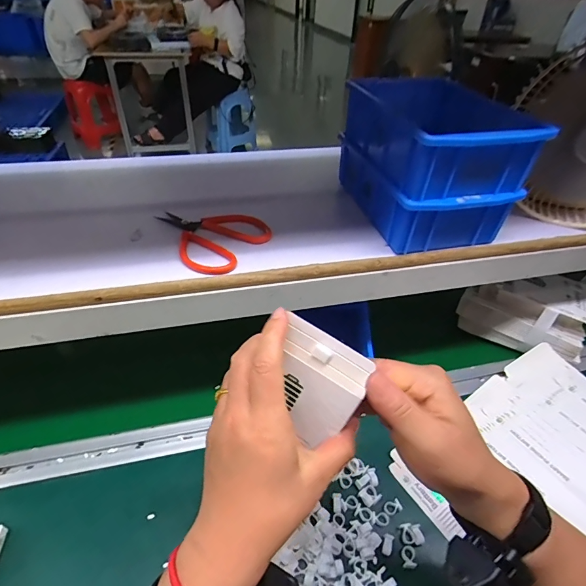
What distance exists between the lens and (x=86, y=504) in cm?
41.5

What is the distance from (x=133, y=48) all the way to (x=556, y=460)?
9.119 ft

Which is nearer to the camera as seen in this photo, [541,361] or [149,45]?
[541,361]

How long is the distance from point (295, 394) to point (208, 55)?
105.50 inches

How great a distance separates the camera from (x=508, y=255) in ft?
1.400

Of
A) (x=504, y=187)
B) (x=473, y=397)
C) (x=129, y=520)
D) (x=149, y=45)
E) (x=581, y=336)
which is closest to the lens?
(x=504, y=187)

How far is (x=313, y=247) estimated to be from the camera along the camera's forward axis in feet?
1.465

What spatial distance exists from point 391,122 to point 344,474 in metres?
0.383

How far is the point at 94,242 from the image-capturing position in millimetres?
391

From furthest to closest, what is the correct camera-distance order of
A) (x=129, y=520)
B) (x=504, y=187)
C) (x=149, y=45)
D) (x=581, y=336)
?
(x=149, y=45) → (x=581, y=336) → (x=129, y=520) → (x=504, y=187)

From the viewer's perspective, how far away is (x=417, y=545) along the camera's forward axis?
0.391m

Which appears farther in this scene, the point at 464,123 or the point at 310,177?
the point at 310,177

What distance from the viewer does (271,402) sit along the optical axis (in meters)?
0.234

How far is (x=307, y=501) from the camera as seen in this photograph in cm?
23.9

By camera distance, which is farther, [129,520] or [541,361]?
[541,361]

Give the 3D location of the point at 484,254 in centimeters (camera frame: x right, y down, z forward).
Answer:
(21.1, -4.2, 41.9)

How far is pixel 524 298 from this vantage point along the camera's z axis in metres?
0.560

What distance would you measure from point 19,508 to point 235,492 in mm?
334

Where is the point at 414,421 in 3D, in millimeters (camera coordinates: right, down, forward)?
(74, 79, 232)

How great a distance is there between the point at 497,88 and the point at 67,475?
108.64 inches

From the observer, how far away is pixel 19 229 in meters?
0.425

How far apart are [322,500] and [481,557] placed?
199mm

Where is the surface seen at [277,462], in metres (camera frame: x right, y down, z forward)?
(-0.009, 0.101, 0.226)
